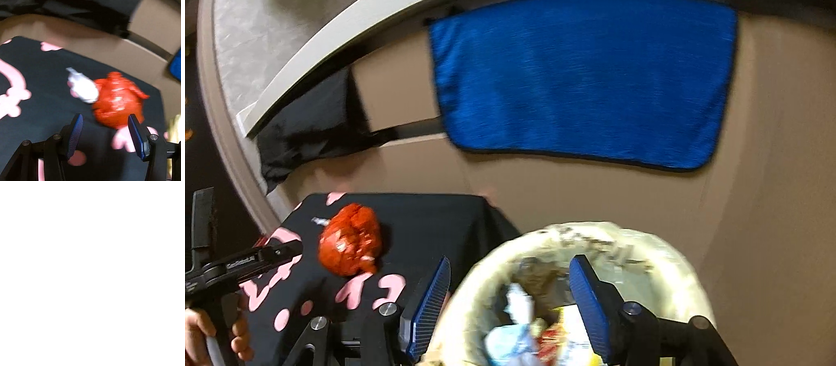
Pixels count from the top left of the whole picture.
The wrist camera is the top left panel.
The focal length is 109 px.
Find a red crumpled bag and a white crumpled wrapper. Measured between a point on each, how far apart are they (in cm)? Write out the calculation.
Red crumpled bag: pixel (118, 100), depth ≈ 17.1 cm
White crumpled wrapper: pixel (83, 88), depth ≈ 21.1 cm
Gap in the image plane ≈ 6.8 cm
Depth gap = 21.1 - 17.1 = 4.0 cm
Straight-line distance = √(gap in the image plane² + depth gap²) = √(6.8² + 4.0²) = 7.9 cm
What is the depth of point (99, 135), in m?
0.18
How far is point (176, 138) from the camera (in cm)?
21.9
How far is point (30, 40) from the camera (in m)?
0.30
